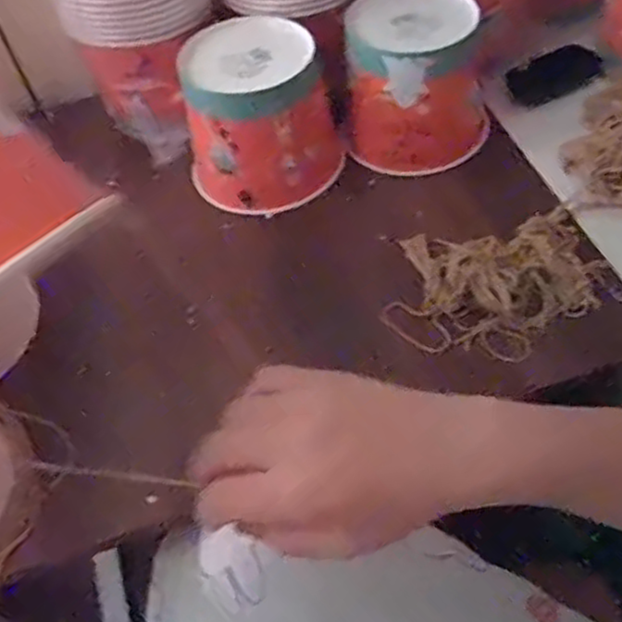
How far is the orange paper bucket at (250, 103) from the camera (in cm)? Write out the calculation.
Edges: (260, 15), (260, 215)
Real size ~ 20.5 cm
Apparent size = 215 - 15 = 200 px
Focal length ~ 720 px
Distance = focal length * real size / apparent size = 720 * 20.5 / 200 = 73.8 cm
